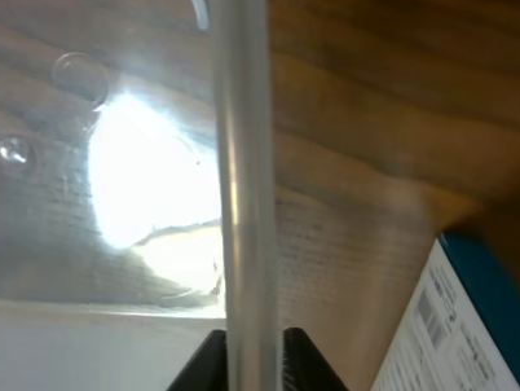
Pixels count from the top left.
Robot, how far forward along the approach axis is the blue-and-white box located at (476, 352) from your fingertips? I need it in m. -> 0.025 m
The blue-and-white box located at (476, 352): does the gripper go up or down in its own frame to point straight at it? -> down
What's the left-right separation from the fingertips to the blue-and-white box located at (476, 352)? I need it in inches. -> right: 2.7 in
